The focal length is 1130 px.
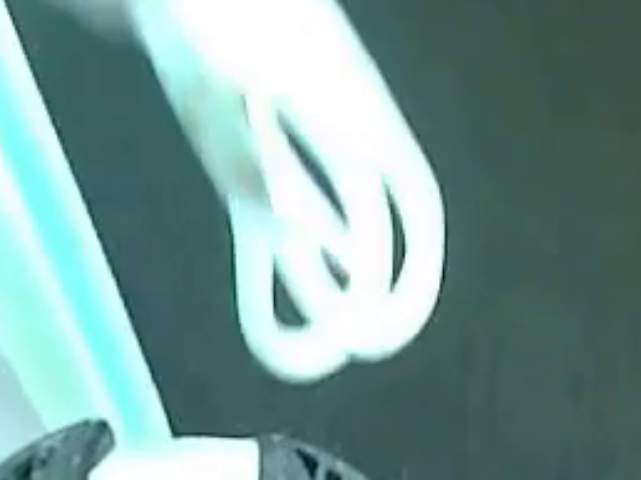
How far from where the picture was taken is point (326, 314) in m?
0.298

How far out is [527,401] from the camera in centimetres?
29.2

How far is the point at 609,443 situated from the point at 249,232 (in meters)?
0.107

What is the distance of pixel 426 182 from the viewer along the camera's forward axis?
32.0cm

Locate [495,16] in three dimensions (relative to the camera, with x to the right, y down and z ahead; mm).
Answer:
(53, -68, 351)

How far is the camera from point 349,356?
0.962 feet

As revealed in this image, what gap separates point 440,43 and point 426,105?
0.078 ft

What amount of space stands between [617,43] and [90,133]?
0.522ft

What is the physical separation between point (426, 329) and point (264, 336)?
1.68 inches

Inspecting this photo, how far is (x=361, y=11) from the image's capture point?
348mm

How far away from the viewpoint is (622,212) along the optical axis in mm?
322

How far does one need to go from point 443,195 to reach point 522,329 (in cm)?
4.4

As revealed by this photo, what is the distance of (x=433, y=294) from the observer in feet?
0.997

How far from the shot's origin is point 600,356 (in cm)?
30.0

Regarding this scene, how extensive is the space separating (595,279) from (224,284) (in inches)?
3.90

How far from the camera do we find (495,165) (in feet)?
1.067

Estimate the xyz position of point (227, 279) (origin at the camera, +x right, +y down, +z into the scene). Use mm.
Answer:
(-25, 11, 300)

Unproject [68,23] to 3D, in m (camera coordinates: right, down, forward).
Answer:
(-0.076, -0.065, 0.337)
